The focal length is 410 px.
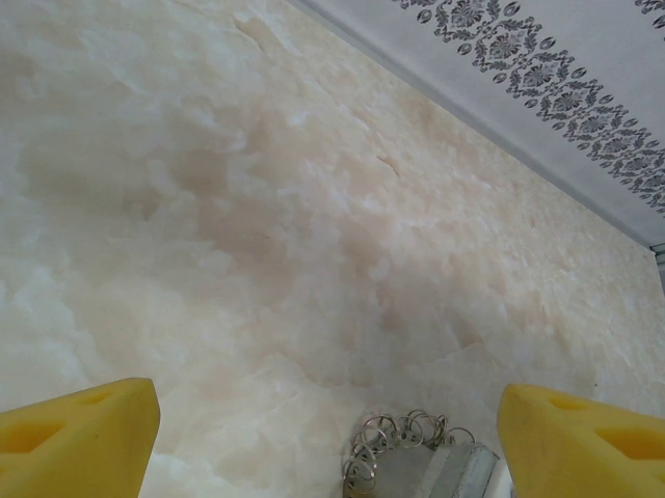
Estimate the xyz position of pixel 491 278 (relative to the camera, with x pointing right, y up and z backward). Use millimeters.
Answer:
(167, -26, -410)

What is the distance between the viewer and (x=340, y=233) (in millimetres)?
316

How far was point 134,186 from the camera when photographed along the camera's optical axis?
9.44 inches

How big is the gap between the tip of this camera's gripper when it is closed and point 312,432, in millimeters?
181

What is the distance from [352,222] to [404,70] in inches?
8.55

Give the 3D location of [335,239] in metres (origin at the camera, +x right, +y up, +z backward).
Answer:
(0.007, 0.010, -0.312)

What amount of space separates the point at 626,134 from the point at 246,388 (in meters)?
0.56

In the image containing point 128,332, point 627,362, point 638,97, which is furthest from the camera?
point 627,362

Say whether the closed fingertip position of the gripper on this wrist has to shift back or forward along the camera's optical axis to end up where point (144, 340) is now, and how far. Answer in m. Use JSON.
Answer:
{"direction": "forward", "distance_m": 0.125}

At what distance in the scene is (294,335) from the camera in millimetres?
269

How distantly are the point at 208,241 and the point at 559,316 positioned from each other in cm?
40.4

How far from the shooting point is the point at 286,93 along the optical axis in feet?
1.08

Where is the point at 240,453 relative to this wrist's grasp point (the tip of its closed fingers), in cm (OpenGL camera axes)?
(-4.9, -7.9, -13.5)

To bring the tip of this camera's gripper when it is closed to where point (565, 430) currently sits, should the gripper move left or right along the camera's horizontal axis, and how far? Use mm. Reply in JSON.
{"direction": "right", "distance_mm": 41}

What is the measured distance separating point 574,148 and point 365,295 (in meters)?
0.42

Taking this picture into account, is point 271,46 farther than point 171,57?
Yes

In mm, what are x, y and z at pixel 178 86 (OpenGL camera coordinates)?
(-100, 113, -275)

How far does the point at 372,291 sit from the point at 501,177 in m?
0.26

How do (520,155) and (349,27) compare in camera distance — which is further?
(520,155)

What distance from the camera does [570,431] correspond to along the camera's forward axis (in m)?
0.07

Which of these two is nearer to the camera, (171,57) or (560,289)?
(171,57)

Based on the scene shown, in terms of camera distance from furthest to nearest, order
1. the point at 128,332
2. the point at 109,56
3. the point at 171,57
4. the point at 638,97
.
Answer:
1. the point at 638,97
2. the point at 171,57
3. the point at 109,56
4. the point at 128,332

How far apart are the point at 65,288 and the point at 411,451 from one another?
227 millimetres

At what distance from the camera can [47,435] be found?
0.07 metres

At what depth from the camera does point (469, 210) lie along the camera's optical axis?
0.42 metres

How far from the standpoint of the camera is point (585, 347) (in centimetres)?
47.3

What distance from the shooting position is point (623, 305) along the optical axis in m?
0.57
